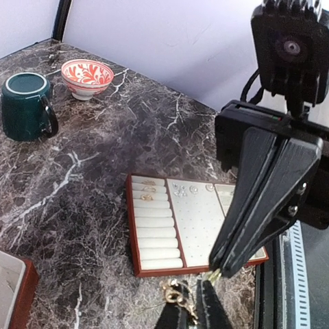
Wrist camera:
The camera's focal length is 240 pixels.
<question>gap between jaw tips and the cream-padded tray at (179, 267) (cm)? Number only.</question>
<answer>20.2</answer>
